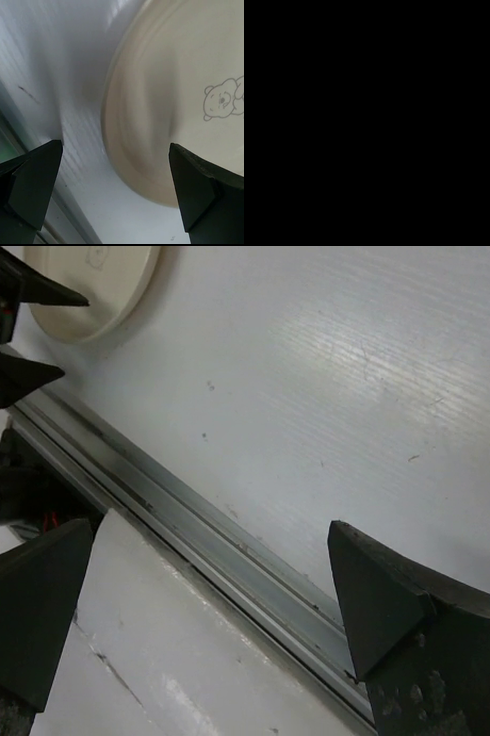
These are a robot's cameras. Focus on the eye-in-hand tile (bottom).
[request] Hey, is the cream plate seen at (x=97, y=268) within 0.5 metres of your fingertips right now?
[reply] Yes
